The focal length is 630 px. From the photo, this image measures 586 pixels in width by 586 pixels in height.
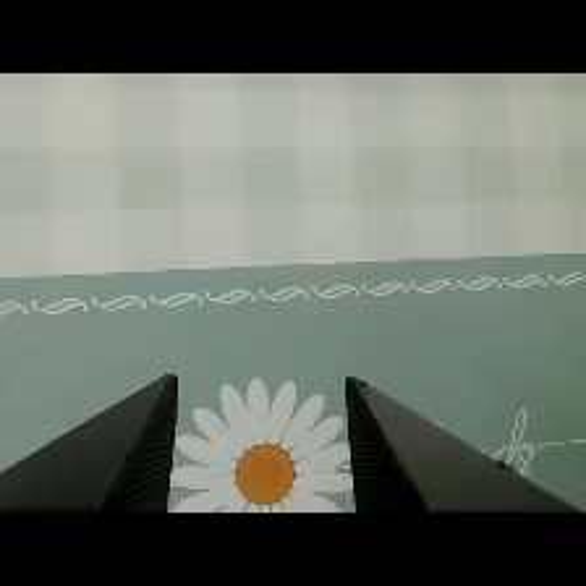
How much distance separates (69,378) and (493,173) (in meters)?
0.321

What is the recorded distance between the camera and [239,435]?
39.8cm

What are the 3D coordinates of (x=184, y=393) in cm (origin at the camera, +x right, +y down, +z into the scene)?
(-5.5, 5.7, 39.4)

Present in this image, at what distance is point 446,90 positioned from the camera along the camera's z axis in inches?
17.59

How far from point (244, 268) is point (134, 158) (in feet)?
0.323

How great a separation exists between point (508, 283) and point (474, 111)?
0.126 m

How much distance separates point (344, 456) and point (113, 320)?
0.563 ft

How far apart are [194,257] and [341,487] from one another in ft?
0.580

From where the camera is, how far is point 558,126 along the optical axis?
0.464 metres

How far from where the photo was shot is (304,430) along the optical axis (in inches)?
16.03

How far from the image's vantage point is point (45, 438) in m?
0.376

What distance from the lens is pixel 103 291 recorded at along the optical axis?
1.275ft

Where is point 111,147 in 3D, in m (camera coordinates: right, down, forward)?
(-0.102, -0.098, 0.396)

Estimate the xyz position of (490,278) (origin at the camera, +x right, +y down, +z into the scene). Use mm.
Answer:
(154, -17, 444)

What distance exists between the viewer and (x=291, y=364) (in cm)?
40.9

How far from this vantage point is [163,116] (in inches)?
15.93

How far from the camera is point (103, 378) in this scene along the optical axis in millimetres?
385

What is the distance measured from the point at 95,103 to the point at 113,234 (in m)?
0.084
